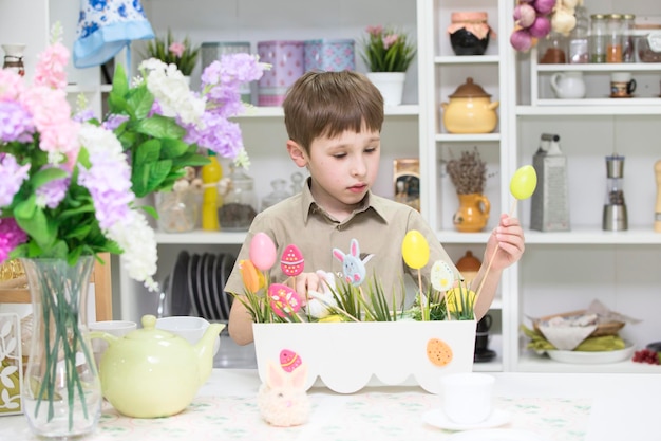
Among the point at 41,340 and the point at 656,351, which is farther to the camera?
the point at 656,351

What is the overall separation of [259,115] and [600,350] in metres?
1.22

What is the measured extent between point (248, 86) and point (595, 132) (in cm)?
108

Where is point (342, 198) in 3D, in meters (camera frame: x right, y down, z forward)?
(0.02, -0.04, 1.86)

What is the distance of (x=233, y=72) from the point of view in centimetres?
127

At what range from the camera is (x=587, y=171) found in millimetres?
3203

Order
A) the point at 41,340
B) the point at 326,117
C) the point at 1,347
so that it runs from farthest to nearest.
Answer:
the point at 326,117 → the point at 1,347 → the point at 41,340

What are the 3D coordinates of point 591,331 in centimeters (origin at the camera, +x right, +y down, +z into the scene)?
(76, 32, 300)

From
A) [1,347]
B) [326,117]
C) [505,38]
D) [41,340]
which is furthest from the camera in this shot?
[505,38]

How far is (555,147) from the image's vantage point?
3.02 m

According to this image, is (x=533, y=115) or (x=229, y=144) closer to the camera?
(x=229, y=144)

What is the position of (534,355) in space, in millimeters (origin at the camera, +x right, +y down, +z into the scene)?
(609, 403, 3074)

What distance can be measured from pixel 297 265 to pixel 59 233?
38 cm

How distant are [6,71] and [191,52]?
2.18 m

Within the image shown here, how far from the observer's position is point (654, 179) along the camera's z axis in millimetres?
3176

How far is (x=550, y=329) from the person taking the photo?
299cm

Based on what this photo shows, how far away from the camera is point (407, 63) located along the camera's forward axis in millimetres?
3045

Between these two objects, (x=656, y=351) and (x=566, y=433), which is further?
(x=656, y=351)

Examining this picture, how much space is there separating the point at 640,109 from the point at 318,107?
1437mm

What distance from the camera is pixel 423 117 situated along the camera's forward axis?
9.68ft

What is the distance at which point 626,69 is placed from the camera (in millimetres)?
2918

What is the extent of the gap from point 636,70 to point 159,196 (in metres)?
1.48

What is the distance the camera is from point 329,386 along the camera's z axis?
4.77 feet
